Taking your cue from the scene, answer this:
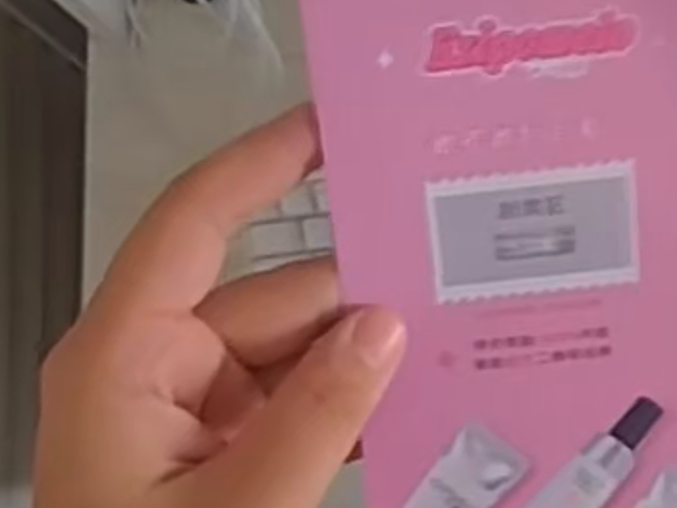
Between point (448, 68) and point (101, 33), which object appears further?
point (101, 33)

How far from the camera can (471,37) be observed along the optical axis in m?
0.238

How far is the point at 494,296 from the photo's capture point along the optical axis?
0.261m

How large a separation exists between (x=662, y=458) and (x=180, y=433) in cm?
11.0

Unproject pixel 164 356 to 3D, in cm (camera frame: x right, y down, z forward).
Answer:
(-3.5, 2.1, 24.5)

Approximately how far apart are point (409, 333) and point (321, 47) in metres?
0.068

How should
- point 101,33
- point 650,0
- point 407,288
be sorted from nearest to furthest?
point 650,0, point 407,288, point 101,33

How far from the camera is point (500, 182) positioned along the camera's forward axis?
0.825ft

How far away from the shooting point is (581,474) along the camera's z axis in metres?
0.267

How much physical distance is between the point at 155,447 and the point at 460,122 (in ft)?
0.301

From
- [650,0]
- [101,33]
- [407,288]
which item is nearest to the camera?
[650,0]

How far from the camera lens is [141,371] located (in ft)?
0.793

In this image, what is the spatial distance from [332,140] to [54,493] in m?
0.091

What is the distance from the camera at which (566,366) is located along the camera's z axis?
26.4cm

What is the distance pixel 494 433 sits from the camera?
267 millimetres

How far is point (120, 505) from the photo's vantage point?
0.235m

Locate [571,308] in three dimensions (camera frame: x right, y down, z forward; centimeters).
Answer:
(5.3, 1.2, 26.1)

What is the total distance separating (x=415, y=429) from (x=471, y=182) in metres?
0.060

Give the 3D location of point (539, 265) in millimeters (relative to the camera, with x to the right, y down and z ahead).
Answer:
(45, 3, 258)

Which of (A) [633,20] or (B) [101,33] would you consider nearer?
(A) [633,20]

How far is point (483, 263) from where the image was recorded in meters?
0.259
